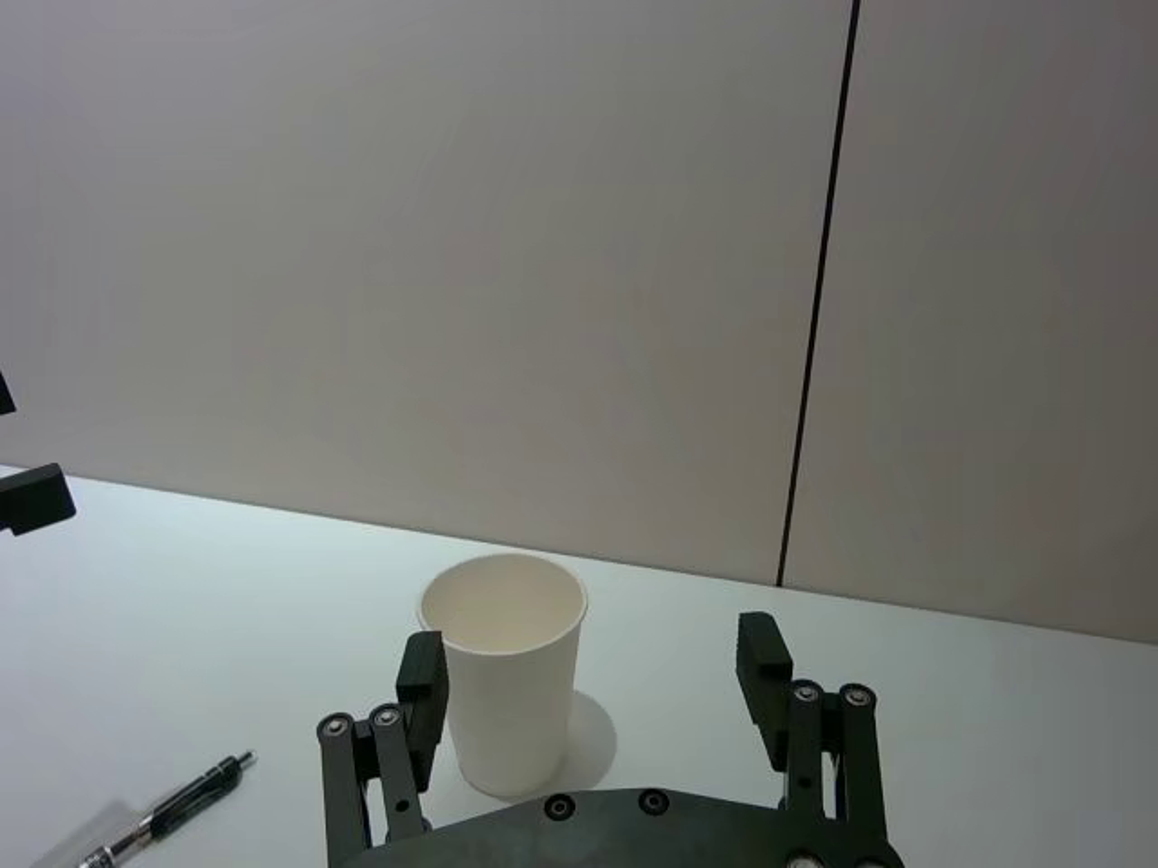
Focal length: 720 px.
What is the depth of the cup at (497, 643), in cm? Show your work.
True span ≈ 12.7 cm
Endpoints: (475, 786), (511, 554)
Span in pixels = sqrt((511 - 475)^2 + (786 - 554)^2) = 235 px
Depth = focal length * true span / span in pixels = 720 * 12.7 / 235 = 38.9 cm
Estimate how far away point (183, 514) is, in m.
0.658
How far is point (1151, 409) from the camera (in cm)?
44.3
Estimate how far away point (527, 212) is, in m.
0.506
